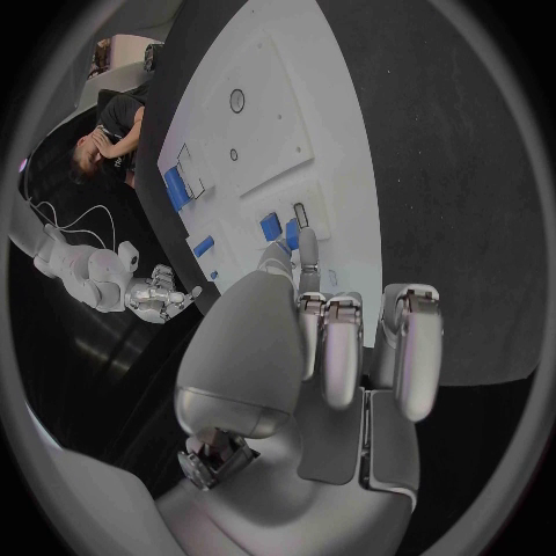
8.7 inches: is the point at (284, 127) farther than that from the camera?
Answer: No
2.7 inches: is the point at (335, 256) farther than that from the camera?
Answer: Yes
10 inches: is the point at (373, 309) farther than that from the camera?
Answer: No
